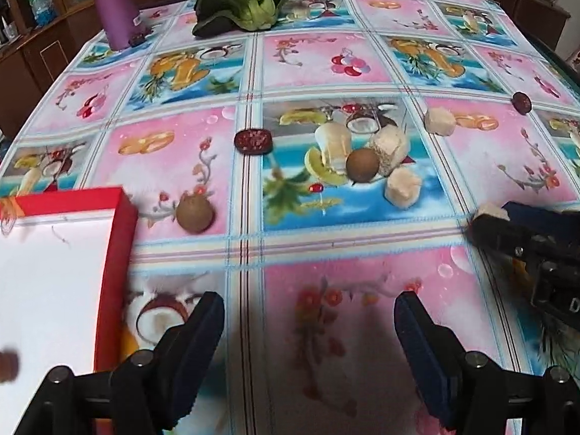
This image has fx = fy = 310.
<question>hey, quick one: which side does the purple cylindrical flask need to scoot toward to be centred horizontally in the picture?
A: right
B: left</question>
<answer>A: right</answer>
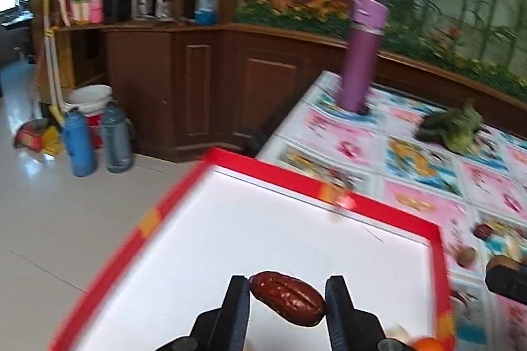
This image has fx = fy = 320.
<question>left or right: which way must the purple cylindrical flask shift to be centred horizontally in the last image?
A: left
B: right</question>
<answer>A: left</answer>
